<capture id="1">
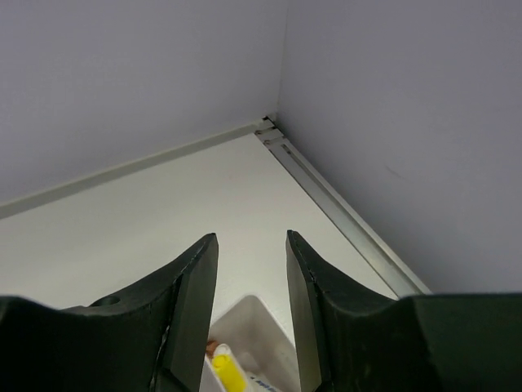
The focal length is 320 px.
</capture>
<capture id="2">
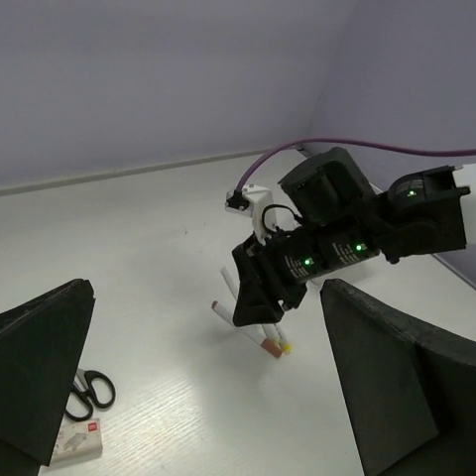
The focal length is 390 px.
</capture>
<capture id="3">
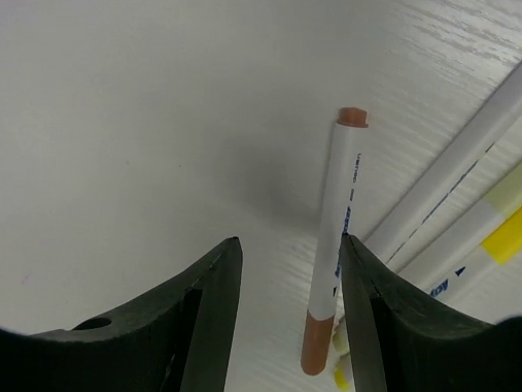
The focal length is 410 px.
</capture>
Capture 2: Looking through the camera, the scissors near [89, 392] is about 435 millimeters away.
